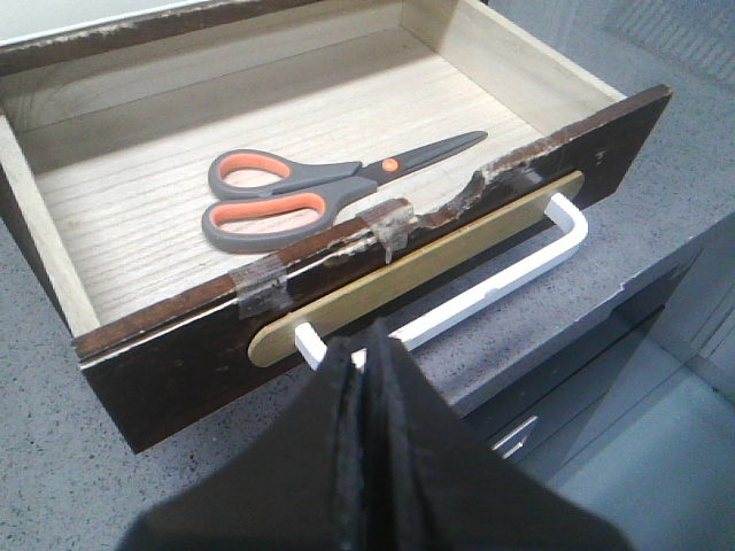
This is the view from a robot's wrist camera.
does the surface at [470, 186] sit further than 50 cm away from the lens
nope

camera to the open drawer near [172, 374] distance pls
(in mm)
209 mm

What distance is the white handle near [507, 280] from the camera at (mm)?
259 mm

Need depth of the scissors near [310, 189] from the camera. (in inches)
12.9 in

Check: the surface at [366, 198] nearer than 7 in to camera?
nope

